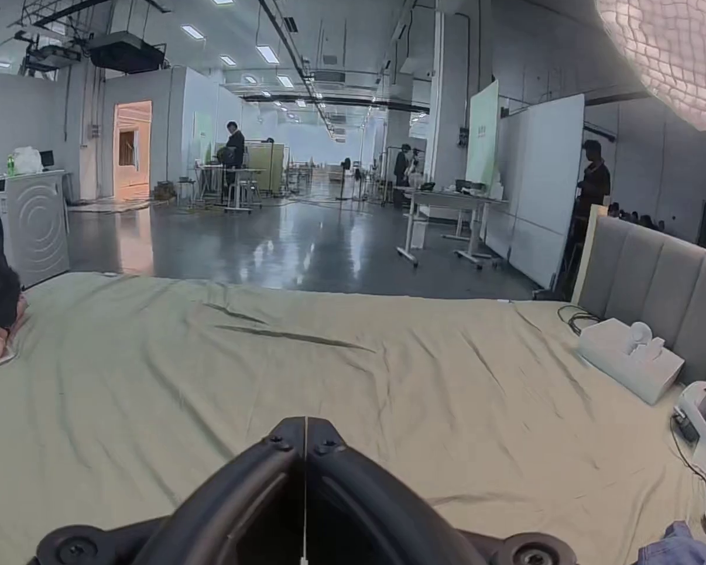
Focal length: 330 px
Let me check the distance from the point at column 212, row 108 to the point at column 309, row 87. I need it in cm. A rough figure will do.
223 centimeters
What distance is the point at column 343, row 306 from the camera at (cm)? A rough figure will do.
94 centimeters
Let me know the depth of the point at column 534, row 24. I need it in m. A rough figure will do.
4.91 meters
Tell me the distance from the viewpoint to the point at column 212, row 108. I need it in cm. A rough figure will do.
636 centimeters
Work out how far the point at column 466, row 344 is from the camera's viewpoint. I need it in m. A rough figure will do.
0.79 meters
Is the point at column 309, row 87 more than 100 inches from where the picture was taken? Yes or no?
yes
